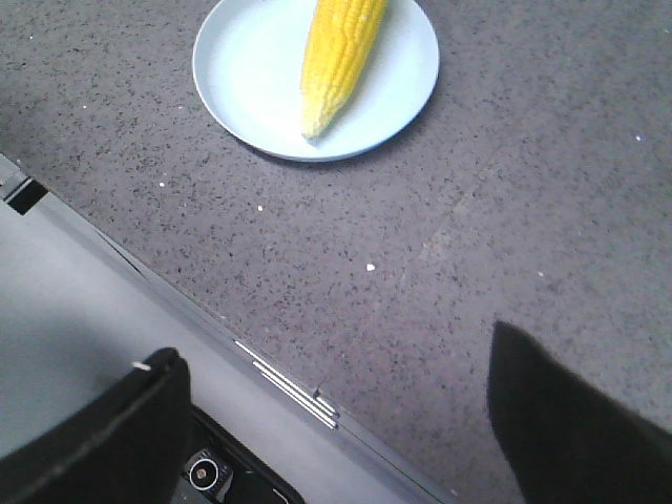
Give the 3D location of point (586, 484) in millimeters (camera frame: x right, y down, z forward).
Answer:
(38, 36, 78)

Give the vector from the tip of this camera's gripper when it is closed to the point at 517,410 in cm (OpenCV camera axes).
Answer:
(3.3, 0.1, -1.4)

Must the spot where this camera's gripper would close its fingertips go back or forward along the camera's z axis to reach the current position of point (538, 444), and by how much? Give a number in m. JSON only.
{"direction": "back", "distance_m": 0.022}

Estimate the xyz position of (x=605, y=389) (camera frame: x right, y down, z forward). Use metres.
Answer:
(0.164, 0.090, 0.314)

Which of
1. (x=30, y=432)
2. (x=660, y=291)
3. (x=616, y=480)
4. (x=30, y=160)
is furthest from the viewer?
(x=30, y=432)

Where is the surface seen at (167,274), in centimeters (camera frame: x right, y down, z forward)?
(-10.9, 2.3, 34.2)

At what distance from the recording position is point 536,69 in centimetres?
41.0

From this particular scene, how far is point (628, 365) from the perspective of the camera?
320 mm

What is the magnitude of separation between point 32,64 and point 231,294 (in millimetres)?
253

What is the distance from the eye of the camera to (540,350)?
0.346 ft

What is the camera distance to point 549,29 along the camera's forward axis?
0.426 meters

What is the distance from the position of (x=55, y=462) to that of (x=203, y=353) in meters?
1.127

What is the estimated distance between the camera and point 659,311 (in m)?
0.333

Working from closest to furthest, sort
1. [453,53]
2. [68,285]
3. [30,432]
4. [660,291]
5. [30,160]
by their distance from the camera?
[660,291]
[30,160]
[453,53]
[30,432]
[68,285]

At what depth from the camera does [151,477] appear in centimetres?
9.5

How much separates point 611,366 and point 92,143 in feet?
1.253

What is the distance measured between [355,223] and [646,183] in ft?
0.686

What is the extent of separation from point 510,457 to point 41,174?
1.217 ft

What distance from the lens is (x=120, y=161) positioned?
376 millimetres

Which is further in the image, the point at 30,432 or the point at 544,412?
the point at 30,432

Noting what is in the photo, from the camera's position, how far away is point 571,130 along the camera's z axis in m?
0.388

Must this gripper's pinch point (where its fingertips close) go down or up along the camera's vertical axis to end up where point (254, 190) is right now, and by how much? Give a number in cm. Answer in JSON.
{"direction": "up", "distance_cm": 6.7}

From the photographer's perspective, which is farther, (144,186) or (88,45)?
(88,45)

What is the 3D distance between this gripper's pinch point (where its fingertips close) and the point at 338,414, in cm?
22.0

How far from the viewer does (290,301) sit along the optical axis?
33.5cm

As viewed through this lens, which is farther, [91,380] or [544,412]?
[91,380]

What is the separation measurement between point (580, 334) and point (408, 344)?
10.8 centimetres
